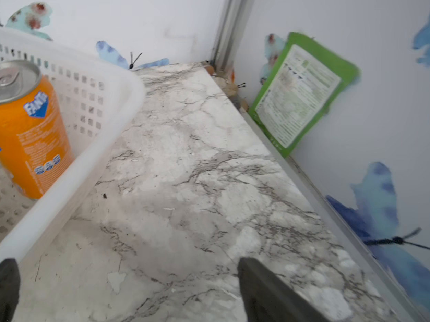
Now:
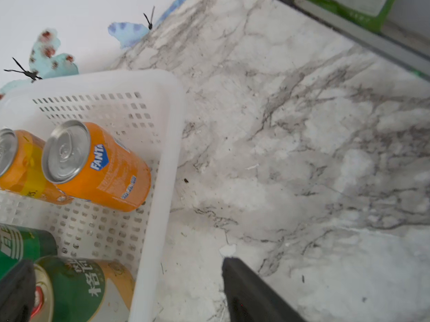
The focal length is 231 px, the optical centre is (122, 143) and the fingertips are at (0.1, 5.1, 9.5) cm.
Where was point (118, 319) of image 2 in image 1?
out of view
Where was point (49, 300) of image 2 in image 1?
out of view
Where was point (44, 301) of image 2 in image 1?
out of view
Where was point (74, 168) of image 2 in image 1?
[5, 97]
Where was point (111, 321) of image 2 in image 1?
out of view
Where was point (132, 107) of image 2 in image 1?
[90, 97]
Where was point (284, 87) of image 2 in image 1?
[215, 158]
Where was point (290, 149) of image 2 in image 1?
[204, 207]
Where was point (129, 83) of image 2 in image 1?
[99, 72]
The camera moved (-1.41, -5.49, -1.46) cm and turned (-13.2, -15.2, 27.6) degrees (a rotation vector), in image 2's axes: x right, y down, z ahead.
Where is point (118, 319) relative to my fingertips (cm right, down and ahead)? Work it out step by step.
In image 1: out of view, so can't triangulate
Depth by eye ≈ 19.7 cm
Right of the camera ≈ -0.4 cm
Down from the camera ≈ 14.0 cm
Offset = (right, down, depth) − fingertips = (-0.4, 14.0, 19.7) − (0.1, 5.1, 9.5) = (-0.5, 8.9, 10.2) cm
Would the fingertips close on that exact spot? no
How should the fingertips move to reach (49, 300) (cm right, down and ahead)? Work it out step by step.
In image 1: out of view, so can't triangulate
Depth by eye ≈ 15.5 cm
Right of the camera ≈ -5.0 cm
Down from the camera ≈ 9.9 cm
Offset = (right, down, depth) − fingertips = (-5.0, 9.9, 15.5) − (0.1, 5.1, 9.5) = (-5.1, 4.8, 6.0) cm
Would the fingertips close on that exact spot? no
